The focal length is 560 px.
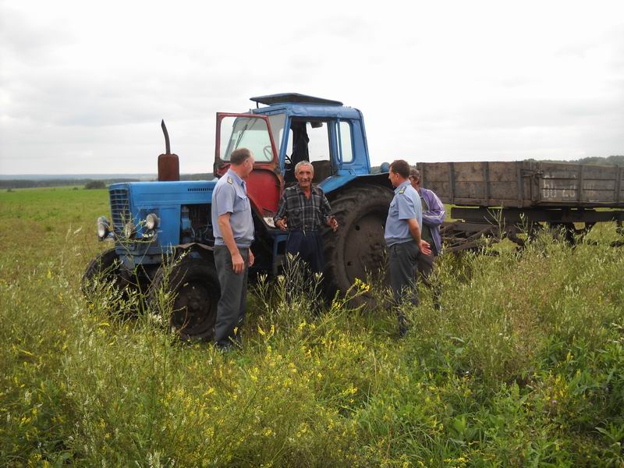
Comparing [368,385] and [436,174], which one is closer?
[368,385]

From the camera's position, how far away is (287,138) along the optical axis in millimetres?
6512

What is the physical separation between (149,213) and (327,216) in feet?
6.19

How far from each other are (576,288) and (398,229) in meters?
1.66

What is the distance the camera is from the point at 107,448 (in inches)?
94.4

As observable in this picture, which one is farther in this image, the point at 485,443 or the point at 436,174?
the point at 436,174

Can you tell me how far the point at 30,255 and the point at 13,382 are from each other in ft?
31.3

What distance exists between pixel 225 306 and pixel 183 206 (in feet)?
5.08

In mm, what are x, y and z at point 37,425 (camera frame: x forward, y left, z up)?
(2934, 1424, -995)

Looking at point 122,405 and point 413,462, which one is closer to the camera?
point 122,405

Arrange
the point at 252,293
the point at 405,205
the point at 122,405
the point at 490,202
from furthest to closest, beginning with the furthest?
the point at 490,202
the point at 252,293
the point at 405,205
the point at 122,405

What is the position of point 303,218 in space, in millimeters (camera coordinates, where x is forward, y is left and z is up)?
(5809, 92, 156)

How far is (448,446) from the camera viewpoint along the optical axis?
127 inches

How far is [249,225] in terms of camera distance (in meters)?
5.18

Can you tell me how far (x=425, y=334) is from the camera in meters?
4.21

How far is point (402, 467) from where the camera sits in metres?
2.97

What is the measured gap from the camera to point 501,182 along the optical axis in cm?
861

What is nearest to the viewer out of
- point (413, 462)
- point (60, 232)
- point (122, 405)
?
point (122, 405)

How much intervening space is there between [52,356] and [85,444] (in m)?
1.00

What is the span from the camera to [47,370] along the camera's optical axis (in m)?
3.32

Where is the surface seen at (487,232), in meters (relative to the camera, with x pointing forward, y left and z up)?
(8.68, -2.69, 0.03)

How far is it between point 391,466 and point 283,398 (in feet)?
2.36

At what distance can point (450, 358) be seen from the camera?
3.92 m
